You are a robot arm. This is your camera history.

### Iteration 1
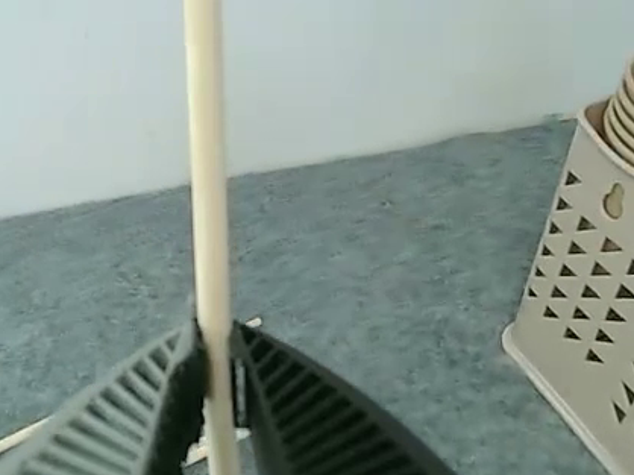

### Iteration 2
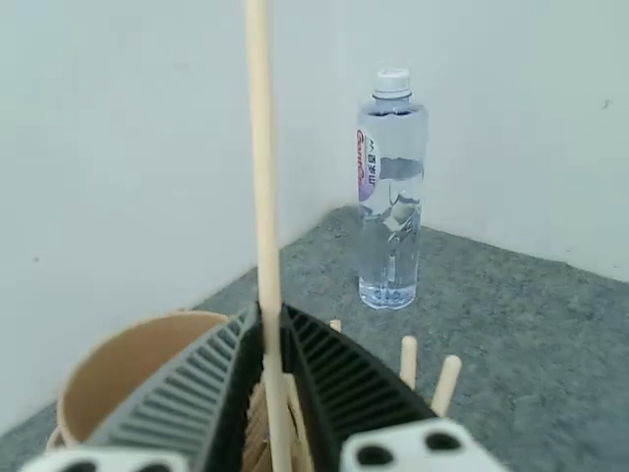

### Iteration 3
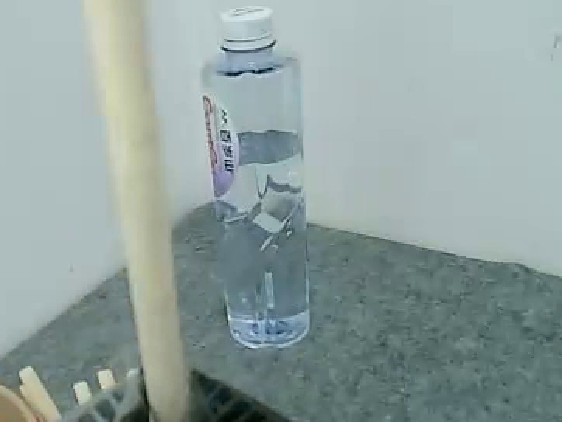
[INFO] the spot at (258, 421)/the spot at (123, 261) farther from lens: the spot at (123, 261)
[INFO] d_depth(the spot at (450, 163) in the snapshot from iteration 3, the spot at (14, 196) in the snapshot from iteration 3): 7.8 cm
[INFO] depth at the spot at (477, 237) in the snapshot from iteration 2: 58.1 cm
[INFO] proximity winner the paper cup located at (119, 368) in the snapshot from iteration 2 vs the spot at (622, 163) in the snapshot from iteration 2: the paper cup located at (119, 368) in the snapshot from iteration 2
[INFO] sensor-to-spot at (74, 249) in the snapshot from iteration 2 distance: 37.5 cm
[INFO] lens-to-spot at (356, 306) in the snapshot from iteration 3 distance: 54.0 cm
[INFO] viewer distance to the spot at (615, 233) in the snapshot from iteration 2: 47.8 cm
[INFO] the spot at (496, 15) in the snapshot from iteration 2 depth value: 47.0 cm
